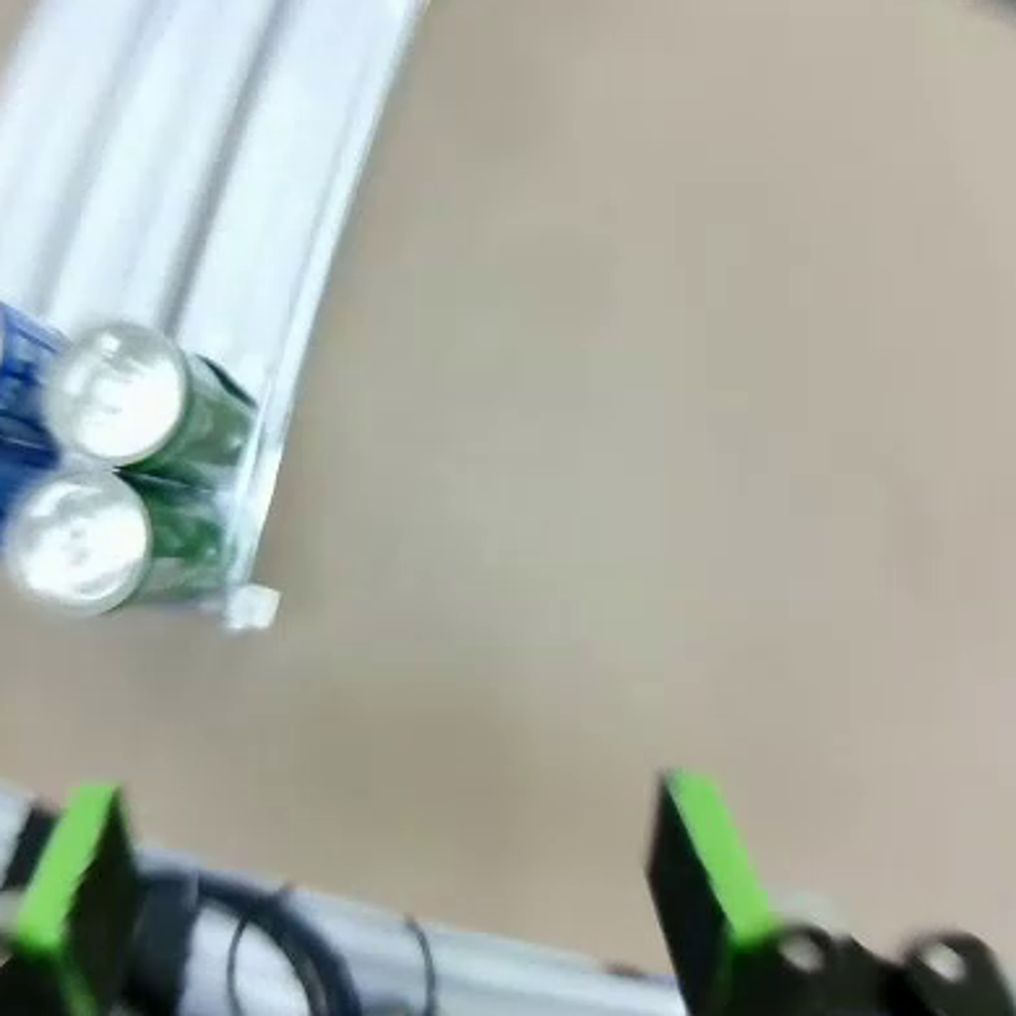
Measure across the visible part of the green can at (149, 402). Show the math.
Actual size ≈ 4.6 cm
Edge pixels: (127, 471), (170, 342)
Size in the image = √((170 − 127)² + (471 − 342)²) = 136 px
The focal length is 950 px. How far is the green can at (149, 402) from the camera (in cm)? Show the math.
Depth = focal length × actual size ÷ size in the image = 950 × 4.6 ÷ 136 = 32.1 cm
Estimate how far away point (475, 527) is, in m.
0.445
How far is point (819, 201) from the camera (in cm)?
44.8
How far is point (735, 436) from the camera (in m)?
0.442
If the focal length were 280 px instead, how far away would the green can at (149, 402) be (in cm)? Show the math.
Depth = focal length × actual size ÷ size in the image = 280 × 4.6 ÷ 136 = 9.5 cm
